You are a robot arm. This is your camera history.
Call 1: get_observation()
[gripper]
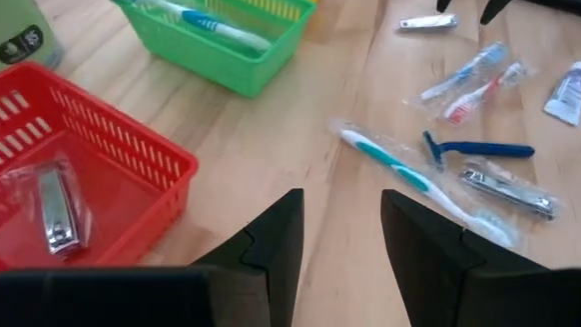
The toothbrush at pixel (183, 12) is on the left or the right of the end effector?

Left

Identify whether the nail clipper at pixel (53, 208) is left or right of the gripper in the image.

Left

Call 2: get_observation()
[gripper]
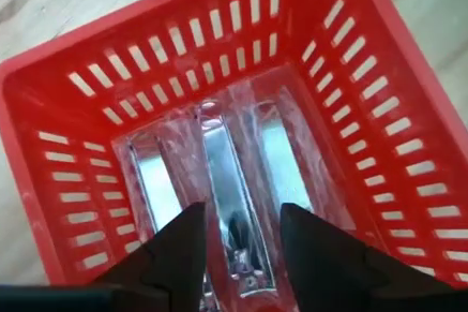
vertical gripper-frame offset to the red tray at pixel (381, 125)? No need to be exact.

Up: 3 cm

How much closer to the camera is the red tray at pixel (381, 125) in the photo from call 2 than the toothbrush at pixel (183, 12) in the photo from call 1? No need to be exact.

18 cm

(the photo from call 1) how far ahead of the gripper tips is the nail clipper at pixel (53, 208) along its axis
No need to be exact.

9 cm

